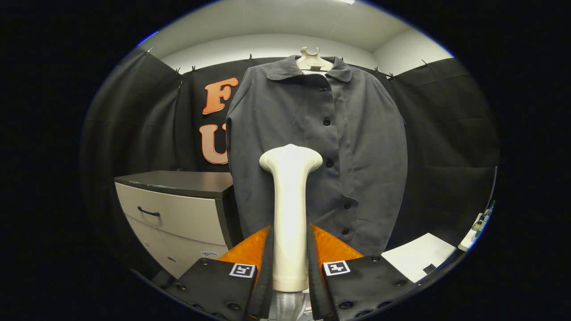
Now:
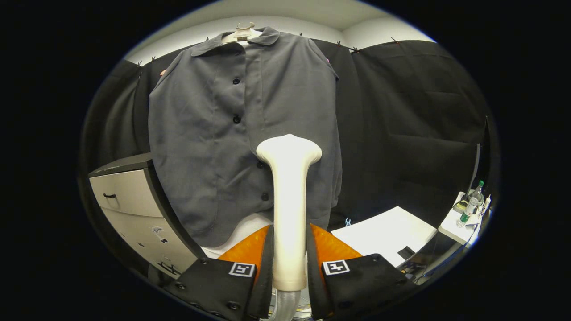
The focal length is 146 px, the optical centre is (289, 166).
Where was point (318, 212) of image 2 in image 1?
[382, 241]
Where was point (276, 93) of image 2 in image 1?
[360, 139]
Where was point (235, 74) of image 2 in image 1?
[325, 114]
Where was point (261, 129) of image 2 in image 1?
[350, 173]
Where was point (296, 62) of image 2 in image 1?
[372, 104]
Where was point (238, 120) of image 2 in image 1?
[331, 164]
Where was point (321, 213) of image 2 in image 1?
[383, 242]
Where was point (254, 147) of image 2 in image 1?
[344, 190]
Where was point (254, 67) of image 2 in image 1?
[339, 108]
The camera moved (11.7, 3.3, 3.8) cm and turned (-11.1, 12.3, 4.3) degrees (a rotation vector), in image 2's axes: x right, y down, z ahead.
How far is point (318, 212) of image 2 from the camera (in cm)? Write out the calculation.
Same point in image 1: (382, 241)
Lens distortion: too large to triangulate
Depth: about 31.2 cm
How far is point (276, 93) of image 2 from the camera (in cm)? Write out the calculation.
Same point in image 1: (360, 139)
Lens distortion: too large to triangulate
Depth: about 26.9 cm
